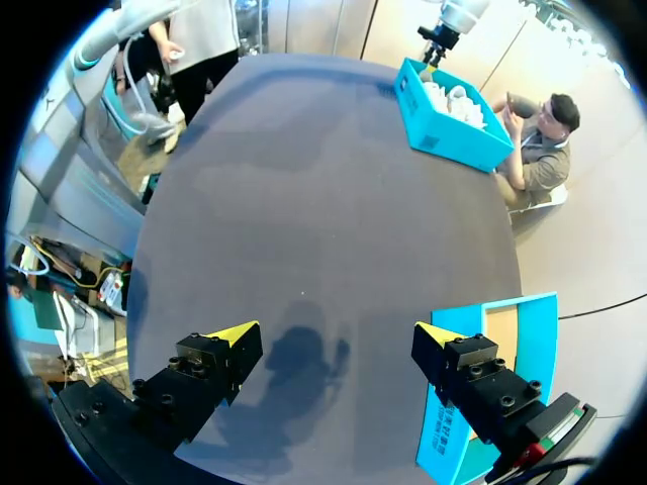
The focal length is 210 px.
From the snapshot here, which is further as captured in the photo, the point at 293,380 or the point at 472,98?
the point at 472,98

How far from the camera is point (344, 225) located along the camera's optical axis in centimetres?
40.1

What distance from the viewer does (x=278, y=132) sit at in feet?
1.49

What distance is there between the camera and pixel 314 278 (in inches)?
14.31

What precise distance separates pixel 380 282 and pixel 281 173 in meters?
0.30

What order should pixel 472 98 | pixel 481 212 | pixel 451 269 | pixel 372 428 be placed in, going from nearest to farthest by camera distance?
pixel 372 428 < pixel 451 269 < pixel 481 212 < pixel 472 98

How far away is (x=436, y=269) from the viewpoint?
0.40m

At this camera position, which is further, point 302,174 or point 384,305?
point 302,174

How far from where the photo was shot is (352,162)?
452mm

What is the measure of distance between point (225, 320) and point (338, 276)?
215 mm

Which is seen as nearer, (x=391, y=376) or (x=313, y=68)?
(x=391, y=376)

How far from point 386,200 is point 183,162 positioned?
50.2cm

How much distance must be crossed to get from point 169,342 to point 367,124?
0.69 metres

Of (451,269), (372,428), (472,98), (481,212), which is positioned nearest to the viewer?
(372,428)

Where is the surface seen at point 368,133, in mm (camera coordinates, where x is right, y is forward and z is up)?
(78, 491, 296)

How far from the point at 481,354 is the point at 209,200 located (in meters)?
0.47

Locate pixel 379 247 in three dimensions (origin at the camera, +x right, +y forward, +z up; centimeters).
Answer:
(7.8, 39.8, 0.3)

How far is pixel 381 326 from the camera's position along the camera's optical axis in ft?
1.16

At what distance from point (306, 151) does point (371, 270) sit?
29.9 cm

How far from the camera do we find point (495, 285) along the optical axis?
1.361 ft

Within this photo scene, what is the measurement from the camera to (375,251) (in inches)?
15.55

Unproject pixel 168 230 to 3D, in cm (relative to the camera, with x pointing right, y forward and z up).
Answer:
(-35.8, 34.3, 3.7)

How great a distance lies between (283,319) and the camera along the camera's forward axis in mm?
334
